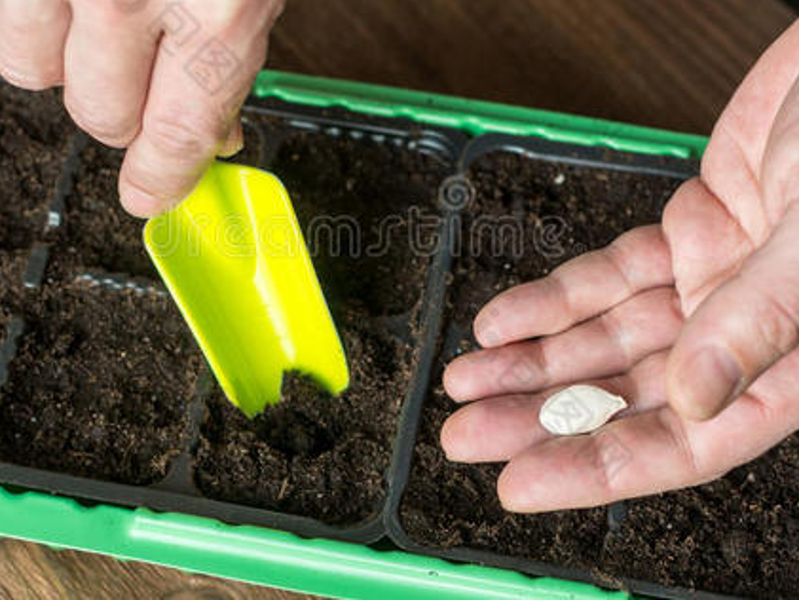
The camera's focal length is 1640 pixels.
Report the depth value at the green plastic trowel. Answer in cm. Roughly 43.8 centimeters.
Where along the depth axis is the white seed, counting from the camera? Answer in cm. 40.3 centimeters or so.
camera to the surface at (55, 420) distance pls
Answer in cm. 42.8 centimeters or so.
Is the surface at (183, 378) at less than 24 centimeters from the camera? no
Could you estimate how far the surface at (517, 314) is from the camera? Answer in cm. It's about 42.3 centimeters away.
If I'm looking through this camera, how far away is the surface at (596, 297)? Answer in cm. Looks like 42.8 centimeters.
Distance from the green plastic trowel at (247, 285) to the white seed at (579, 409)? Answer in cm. That's roughly 9.6 centimeters.
